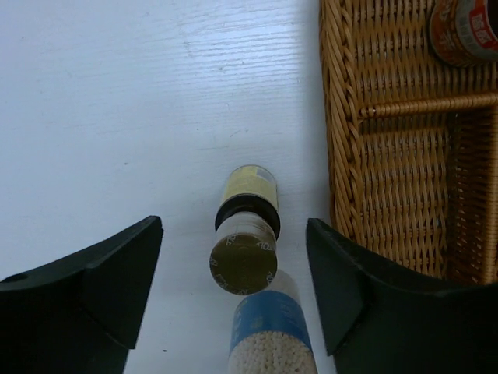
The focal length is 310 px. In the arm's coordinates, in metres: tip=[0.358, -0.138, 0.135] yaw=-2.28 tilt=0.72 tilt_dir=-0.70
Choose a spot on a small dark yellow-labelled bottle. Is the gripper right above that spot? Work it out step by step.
Small dark yellow-labelled bottle: pixel (243, 234)
Going straight down, the gripper lands at: (232, 224)
Error right in the image ≈ 0.006 m
Error up in the image ≈ 0.004 m
Image right, in the arm's axes = (cos(yaw), sin(yaw)) = (cos(-2.28), sin(-2.28)) = (-0.651, -0.759)
Image up, in the arm's axes = (-sin(yaw), cos(yaw)) = (0.759, -0.651)
Move = error right × image right + error up × image up = 0.006 × (-0.651, -0.759) + 0.004 × (0.759, -0.651) = (-0.001, -0.007) m
Goal = tip + move = (0.358, -0.138) + (-0.001, -0.007) = (0.357, -0.145) m
Distance to move = √((-0.001)² + (-0.007)²) = 0.007 m
Lined up (within 0.02 m)? 0.007 < 0.02, so yes
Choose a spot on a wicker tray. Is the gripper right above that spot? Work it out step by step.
Wicker tray: pixel (342, 155)
Going straight down, the gripper lands at: (232, 224)
Error right in the image ≈ 0.070 m
Error up in the image ≈ 0.031 m
Image right, in the arm's axes = (cos(yaw), sin(yaw)) = (cos(-2.28), sin(-2.28)) = (-0.651, -0.759)
Image up, in the arm's axes = (-sin(yaw), cos(yaw)) = (0.759, -0.651)
Move = error right × image right + error up × image up = 0.070 × (-0.651, -0.759) + 0.031 × (0.759, -0.651) = (-0.022, -0.073) m
Goal = tip + move = (0.358, -0.138) + (-0.022, -0.073) = (0.336, -0.211) m
Distance to move = √((-0.022)² + (-0.073)²) = 0.076 m
Lined up (within 0.02 m)? 0.076 ≥ 0.02, so no
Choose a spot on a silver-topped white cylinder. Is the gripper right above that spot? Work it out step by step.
Silver-topped white cylinder: pixel (268, 335)
Going straight down, the gripper lands at: (232, 224)
Error right in the image ≈ 0.021 m
Error up in the image ≈ -0.083 m
Image right, in the arm's axes = (cos(yaw), sin(yaw)) = (cos(-2.28), sin(-2.28)) = (-0.651, -0.759)
Image up, in the arm's axes = (-sin(yaw), cos(yaw)) = (0.759, -0.651)
Move = error right × image right + error up × image up = 0.021 × (-0.651, -0.759) + (-0.083) × (0.759, -0.651) = (-0.077, 0.038) m
Goal = tip + move = (0.358, -0.138) + (-0.077, 0.038) = (0.281, -0.100) m
Distance to move = √((-0.077)² + 0.038²) = 0.086 m
Lined up (within 0.02 m)? 0.086 ≥ 0.02, so no
